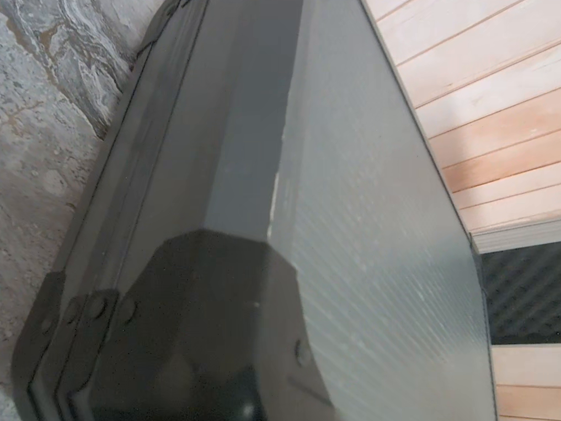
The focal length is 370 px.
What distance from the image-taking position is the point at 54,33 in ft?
0.52

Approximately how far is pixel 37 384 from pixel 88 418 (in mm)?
25

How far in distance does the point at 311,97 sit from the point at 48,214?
109 mm

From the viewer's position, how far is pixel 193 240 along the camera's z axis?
0.09 m

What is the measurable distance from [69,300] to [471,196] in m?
0.75

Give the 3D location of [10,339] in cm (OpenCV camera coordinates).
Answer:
(-9.6, 4.3, 11.2)

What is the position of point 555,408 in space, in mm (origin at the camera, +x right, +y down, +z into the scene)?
(482, 339, 760)

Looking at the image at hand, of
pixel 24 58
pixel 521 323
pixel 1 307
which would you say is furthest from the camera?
pixel 521 323

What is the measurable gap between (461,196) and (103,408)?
75.6 cm

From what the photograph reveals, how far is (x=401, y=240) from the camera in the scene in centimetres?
18.4

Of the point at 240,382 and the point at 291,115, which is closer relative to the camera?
the point at 240,382

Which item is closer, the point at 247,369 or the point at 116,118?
the point at 247,369

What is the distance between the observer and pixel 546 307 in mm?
542

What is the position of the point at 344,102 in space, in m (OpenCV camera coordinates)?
(0.022, -0.038, 0.156)

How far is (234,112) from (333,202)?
0.04m

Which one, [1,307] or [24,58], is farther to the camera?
[24,58]

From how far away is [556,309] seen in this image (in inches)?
21.34

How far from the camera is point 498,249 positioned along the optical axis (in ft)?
1.55

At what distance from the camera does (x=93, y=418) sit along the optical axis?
73 millimetres

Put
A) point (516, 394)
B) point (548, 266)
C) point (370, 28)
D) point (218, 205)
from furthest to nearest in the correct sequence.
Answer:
point (516, 394), point (548, 266), point (370, 28), point (218, 205)

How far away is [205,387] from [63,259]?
84 mm

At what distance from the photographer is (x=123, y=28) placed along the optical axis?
0.20 meters

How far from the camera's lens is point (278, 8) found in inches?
5.47
